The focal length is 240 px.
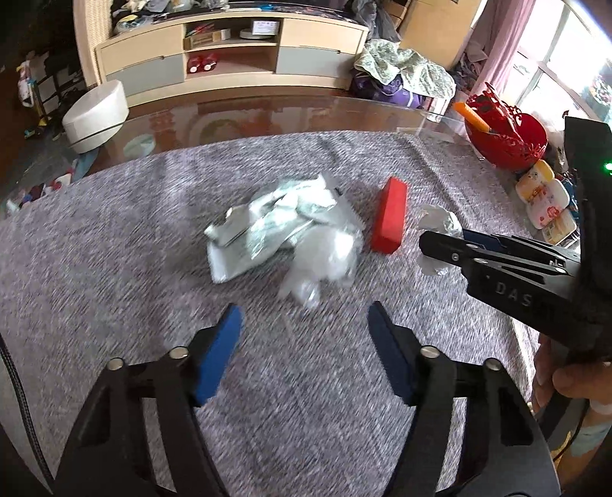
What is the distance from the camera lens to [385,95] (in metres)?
1.129

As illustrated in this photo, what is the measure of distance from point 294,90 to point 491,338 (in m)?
1.391

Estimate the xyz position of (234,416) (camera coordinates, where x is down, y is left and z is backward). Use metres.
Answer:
(0.105, 0.045, -0.112)

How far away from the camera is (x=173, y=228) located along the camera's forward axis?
0.166m

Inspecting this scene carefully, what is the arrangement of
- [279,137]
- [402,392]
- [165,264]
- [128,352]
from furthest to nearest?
[279,137] > [165,264] > [128,352] > [402,392]

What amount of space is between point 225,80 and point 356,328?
1.350m

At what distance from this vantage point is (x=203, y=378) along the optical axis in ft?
0.211

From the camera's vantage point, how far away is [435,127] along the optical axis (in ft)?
1.176

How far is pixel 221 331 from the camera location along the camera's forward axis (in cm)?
8.7

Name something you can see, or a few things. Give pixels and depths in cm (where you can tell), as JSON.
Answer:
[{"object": "paper wad", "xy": [438, 221], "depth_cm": 14.7}, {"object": "basket", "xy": [505, 137]}, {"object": "red block", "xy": [389, 219], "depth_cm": 18.6}]

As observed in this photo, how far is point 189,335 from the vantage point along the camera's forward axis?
13.1 centimetres

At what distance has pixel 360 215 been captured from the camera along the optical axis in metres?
0.207

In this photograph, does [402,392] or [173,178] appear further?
[173,178]

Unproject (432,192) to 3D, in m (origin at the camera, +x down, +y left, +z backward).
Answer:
(-0.064, -0.149, -0.247)

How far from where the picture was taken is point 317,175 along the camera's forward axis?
222 millimetres

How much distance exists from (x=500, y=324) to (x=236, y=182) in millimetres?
302

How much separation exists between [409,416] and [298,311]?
0.380 feet
